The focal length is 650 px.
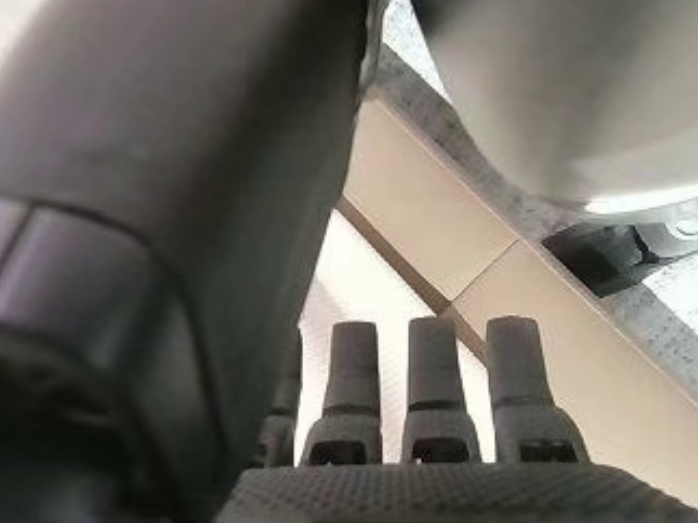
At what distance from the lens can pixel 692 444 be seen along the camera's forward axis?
509mm

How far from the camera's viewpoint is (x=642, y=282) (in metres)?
0.610

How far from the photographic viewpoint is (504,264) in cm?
53.8

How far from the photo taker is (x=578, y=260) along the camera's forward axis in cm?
62.5

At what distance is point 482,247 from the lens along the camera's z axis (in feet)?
1.783

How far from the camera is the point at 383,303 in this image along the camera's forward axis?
1.458 ft
